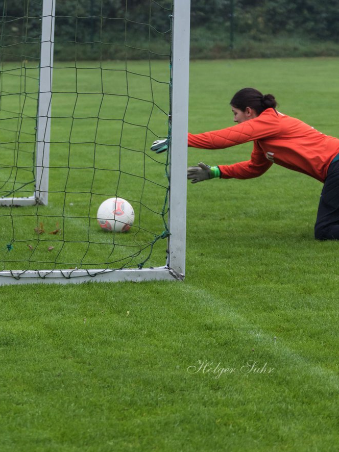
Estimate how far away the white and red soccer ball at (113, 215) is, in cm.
1220.3
